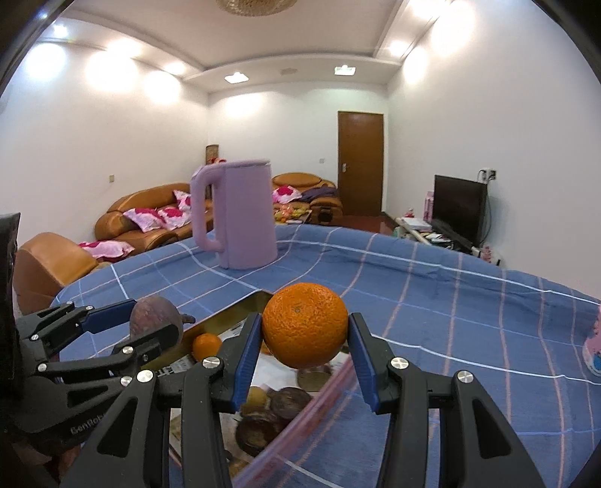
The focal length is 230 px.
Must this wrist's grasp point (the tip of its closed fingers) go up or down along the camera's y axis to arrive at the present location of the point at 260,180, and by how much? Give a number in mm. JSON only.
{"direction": "up", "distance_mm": 186}

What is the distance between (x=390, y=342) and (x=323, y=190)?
3.491 meters

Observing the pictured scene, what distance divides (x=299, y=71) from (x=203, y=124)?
6.944ft

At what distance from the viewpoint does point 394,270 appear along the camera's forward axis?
38.1 cm

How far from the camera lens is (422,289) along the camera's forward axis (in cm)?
33.8

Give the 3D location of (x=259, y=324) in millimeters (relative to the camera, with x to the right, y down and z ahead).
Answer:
(-22, 33, 112)

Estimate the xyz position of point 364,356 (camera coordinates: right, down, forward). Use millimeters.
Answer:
(23, 38, 80)

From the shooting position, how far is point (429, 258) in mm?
360

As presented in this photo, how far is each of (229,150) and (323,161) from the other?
6.110 ft

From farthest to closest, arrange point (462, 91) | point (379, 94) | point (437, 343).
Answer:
point (379, 94) → point (462, 91) → point (437, 343)

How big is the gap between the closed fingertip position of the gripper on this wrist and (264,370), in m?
0.127

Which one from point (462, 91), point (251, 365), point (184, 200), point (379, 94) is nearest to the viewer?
point (251, 365)

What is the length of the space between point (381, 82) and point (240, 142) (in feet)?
9.874

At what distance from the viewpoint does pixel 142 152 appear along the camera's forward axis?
2381mm

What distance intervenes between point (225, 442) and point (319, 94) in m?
4.739

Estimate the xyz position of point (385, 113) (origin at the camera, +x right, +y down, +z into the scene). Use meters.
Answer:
(1.584, -2.779, 3.588)

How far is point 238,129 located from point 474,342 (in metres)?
4.767

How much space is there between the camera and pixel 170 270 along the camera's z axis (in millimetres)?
419

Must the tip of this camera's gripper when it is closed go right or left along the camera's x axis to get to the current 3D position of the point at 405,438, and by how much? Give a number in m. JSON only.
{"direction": "right", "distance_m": 0.025}

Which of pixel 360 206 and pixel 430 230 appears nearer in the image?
pixel 430 230

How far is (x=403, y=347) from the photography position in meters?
0.241

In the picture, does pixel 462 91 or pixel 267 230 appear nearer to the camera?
pixel 267 230

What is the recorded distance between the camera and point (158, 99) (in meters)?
2.359

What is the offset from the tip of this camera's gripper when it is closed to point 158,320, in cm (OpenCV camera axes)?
(-10.6, 0.9, 0.9)

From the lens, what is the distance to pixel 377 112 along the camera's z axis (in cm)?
359.5

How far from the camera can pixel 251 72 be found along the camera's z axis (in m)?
3.007
